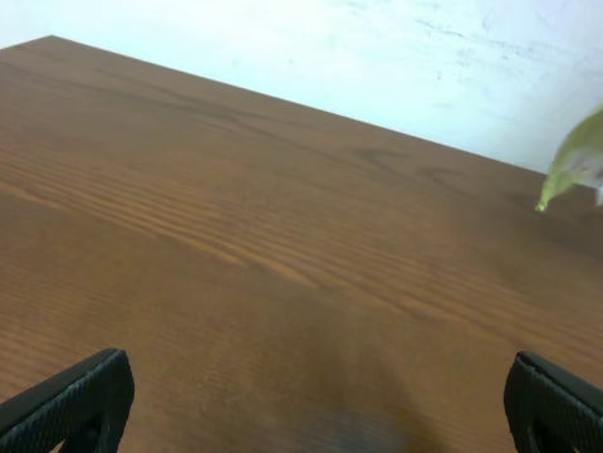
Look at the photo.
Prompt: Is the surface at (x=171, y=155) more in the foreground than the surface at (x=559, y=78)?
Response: Yes

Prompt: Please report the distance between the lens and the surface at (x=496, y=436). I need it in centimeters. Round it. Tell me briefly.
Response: Around 25 centimetres.

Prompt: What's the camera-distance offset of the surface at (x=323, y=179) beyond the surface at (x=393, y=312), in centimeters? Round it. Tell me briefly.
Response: 14 centimetres, approximately.

